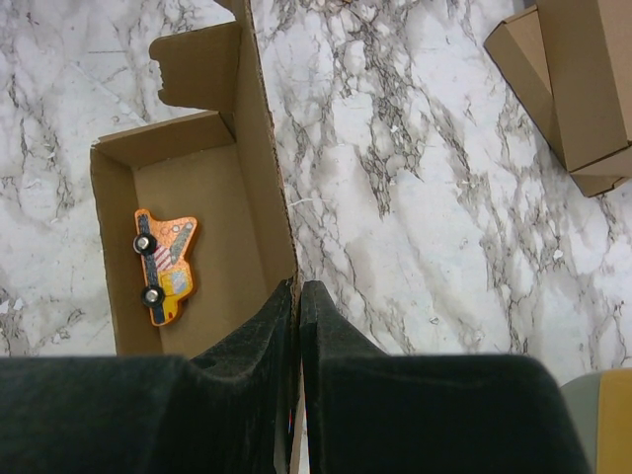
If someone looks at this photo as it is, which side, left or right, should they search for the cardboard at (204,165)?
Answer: Left
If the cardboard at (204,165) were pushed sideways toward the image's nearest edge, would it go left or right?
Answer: Left
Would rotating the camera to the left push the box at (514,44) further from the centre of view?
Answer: Yes
